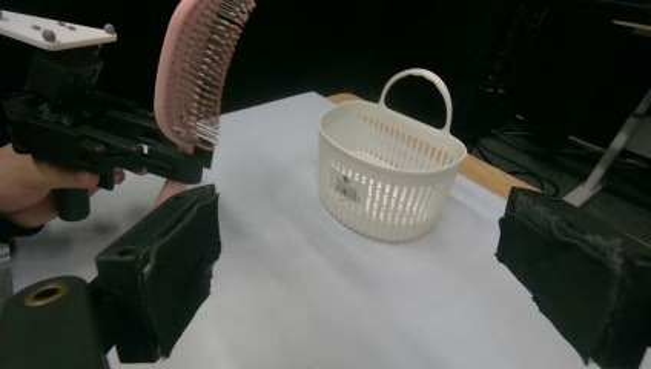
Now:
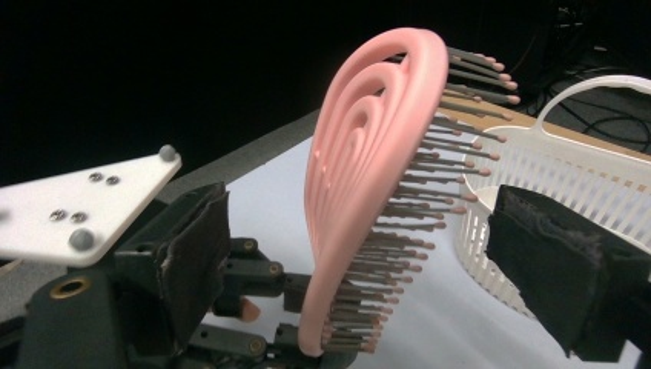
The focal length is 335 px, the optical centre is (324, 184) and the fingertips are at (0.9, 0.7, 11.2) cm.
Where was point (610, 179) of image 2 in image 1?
[417, 143]
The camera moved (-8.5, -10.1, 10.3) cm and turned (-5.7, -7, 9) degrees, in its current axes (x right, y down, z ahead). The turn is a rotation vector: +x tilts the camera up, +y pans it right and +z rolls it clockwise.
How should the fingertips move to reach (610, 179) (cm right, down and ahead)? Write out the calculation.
In image 1: (417, 143)
Lens distortion: small
Without the rotation = (417, 143) rotated by (5.7, 7, -9) degrees = (454, 88)
Shift in x = 454 - 610 = -156 px
Pixels from centre = 454 - 324 = 130 px
Depth = (focal length · move right - pixels from centre · move ahead) / shift = (335 · (-8.5) - 130 · 10.3) / (-156) = (-2847.5 - 1339) / (-156) = -4186.5 / (-156) = 26.8 cm
Right of the camera ≈ 23.1 cm
Down from the camera ≈ -0.4 cm
Offset = (right, down, depth) - fingertips = (23.1, -0.4, 26.8) - (0.9, 0.7, 11.2) = (22.2, -1.1, 15.6) cm
Between the fingers? no
